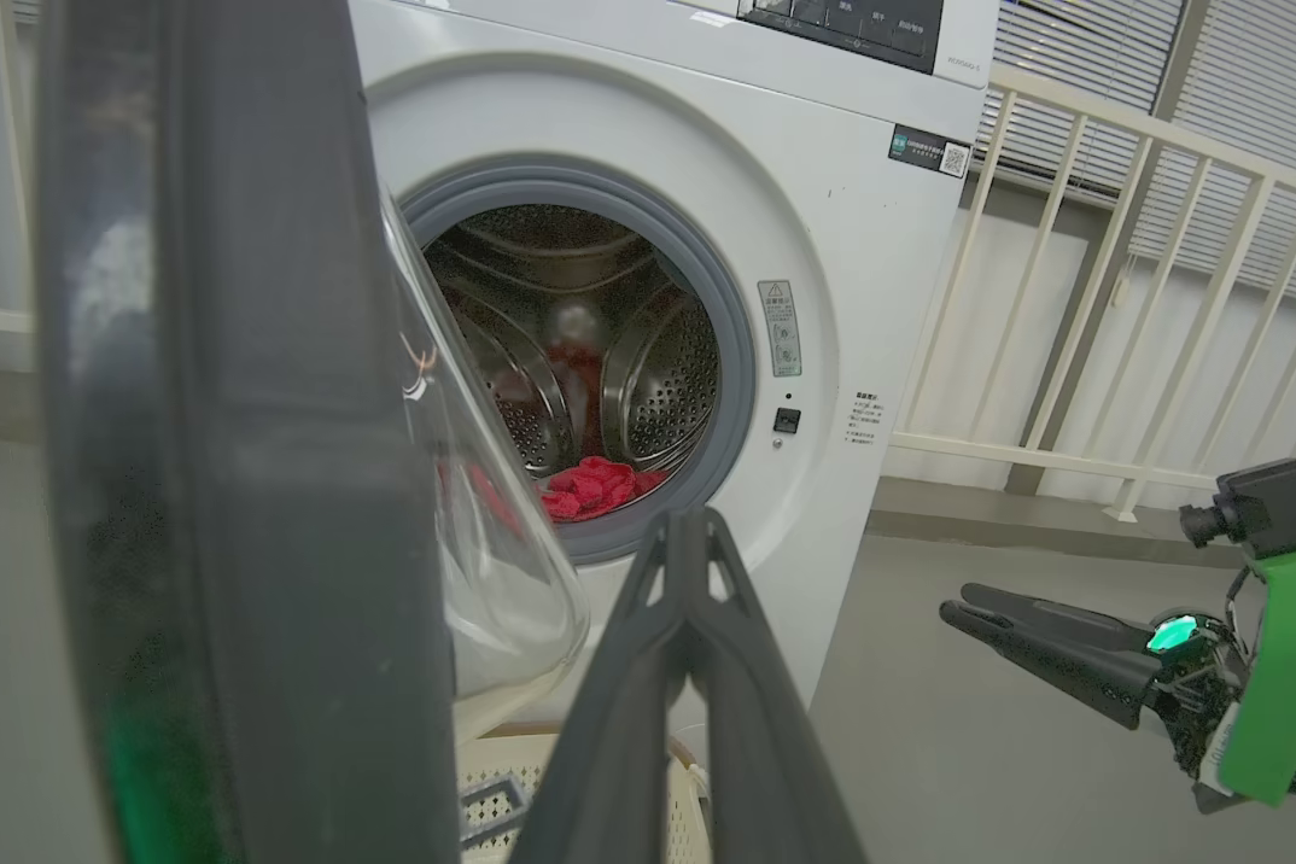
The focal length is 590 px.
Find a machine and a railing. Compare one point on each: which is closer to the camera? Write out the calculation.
Machine: at (670, 167), depth: about 42.8 cm
Railing: at (1142, 466), depth: about 156.4 cm
Depths: 42.8 < 156.4
Closer: machine
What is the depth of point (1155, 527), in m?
1.507
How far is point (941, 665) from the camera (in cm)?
94.7
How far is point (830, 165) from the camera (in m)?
0.434
